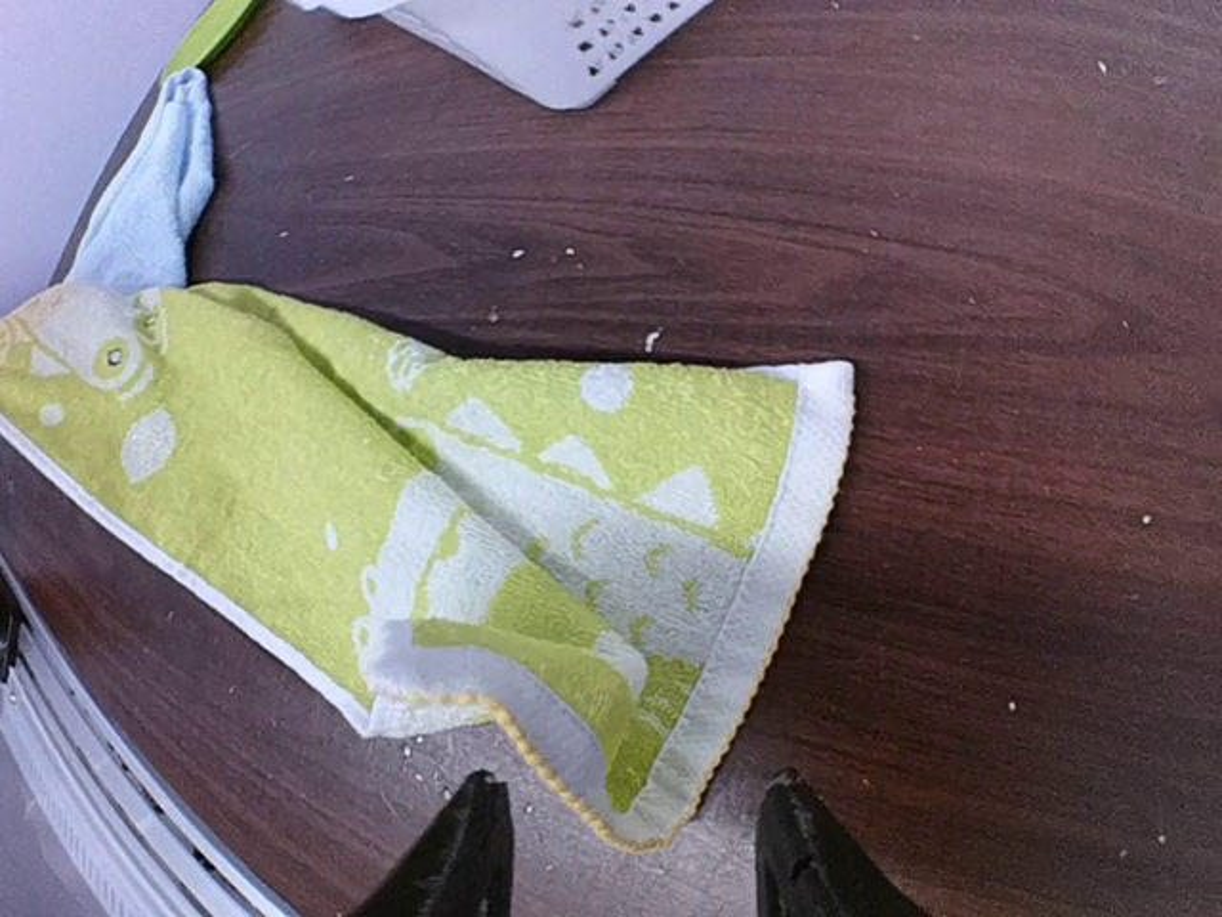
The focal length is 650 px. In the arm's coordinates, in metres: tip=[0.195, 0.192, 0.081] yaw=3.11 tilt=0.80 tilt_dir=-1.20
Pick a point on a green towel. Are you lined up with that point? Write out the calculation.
Green towel: at (558, 553)
Where the gripper would land if lowered straight down: (732, 742)
Offset right in the image ≈ -0.049 m
Offset up in the image ≈ 0.053 m
Image right, in the arm's axes = (cos(yaw), sin(yaw)) = (cos(3.11), sin(3.11)) = (-1.000, 0.032)
Image up, in the arm's axes = (-sin(yaw), cos(yaw)) = (-0.032, -1.000)
Move = offset right × image right + offset up × image up = -0.049 × (-1.000, 0.032) + 0.053 × (-0.032, -1.000) = (0.047, -0.055) m
Target = tip + move = (0.195, 0.192) + (0.047, -0.055) = (0.242, 0.137) m
Distance to move = √(0.047² + (-0.055)²) = 0.072 m
Lined up (within 0.02 m)? 0.072 ≥ 0.02, so no
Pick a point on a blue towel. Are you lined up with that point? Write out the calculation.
Blue towel: at (146, 214)
Where the gripper would land if lowered straight down: (732, 742)
Offset right in the image ≈ -0.341 m
Offset up in the image ≈ 0.273 m
Image right, in the arm's axes = (cos(yaw), sin(yaw)) = (cos(3.11), sin(3.11)) = (-1.000, 0.032)
Image up, in the arm's axes = (-sin(yaw), cos(yaw)) = (-0.032, -1.000)
Move = offset right × image right + offset up × image up = -0.341 × (-1.000, 0.032) + 0.273 × (-0.032, -1.000) = (0.332, -0.284) m
Target = tip + move = (0.195, 0.192) + (0.332, -0.284) = (0.527, -0.092) m
Distance to move = √(0.332² + (-0.284)²) = 0.437 m
Lined up (within 0.02 m)? 0.437 ≥ 0.02, so no
